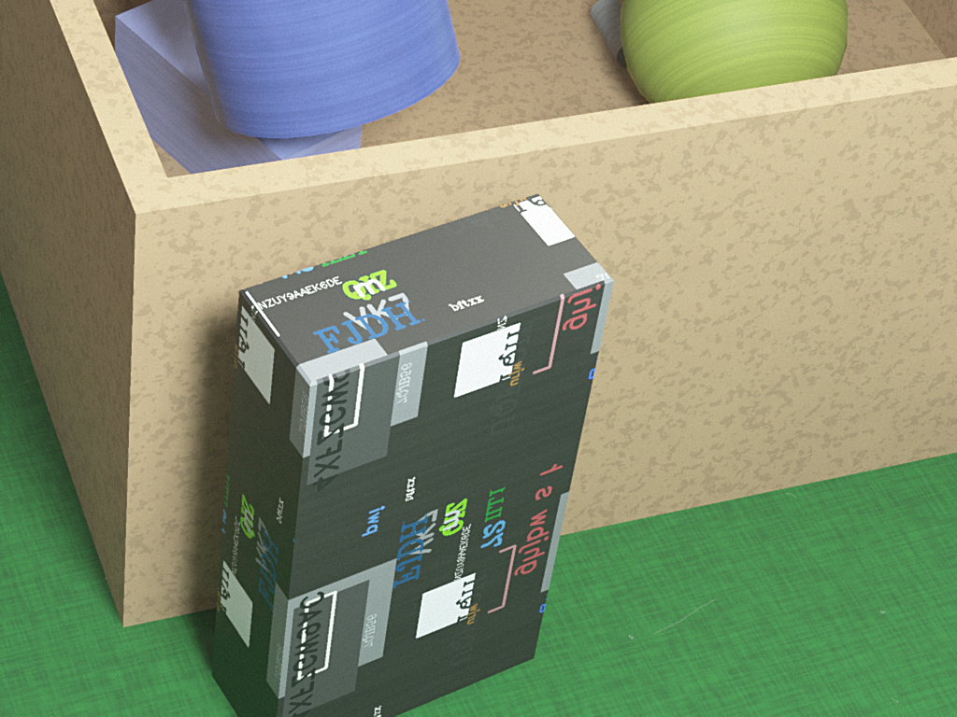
**Question:** Distance of the box near x=403, y=464 from the lens? (in inches) Return JSON.
**Answer:** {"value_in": 27.0}

**Question:** Is the surface at x=779, y=517 set back farther from the camera than the surface at x=950, y=5? Return JSON.
**Answer:** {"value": false}

**Question:** Between the box near x=403, y=464 and the surface at x=372, y=468, what's the distance? (in inches) Return JSON.
**Answer:** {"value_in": 0.4}

